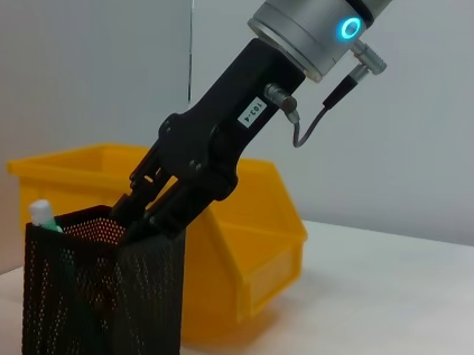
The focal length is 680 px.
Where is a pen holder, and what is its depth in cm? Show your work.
Location: (102, 300)
Endpoints: (23, 296), (180, 302)
Size in the image = √((180 − 23)² + (302 − 296)²) = 157 px
Real size ≈ 9.6 cm
Depth = focal length × real size / size in the image = 680 × 9.6 / 157 = 41.6 cm
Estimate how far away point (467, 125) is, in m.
0.802
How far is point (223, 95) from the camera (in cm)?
39.5
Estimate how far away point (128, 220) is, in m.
0.444
